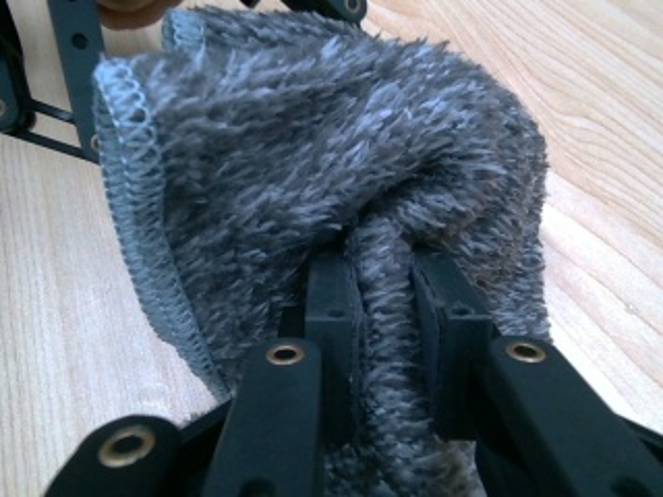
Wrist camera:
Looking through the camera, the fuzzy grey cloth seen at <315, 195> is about 7.7 centimeters away.
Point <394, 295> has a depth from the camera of 8.4 centimeters.
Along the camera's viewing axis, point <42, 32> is 24.0 centimeters out.
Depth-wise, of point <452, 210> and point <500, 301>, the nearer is point <452, 210>.
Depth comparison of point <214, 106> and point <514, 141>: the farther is point <514, 141>.
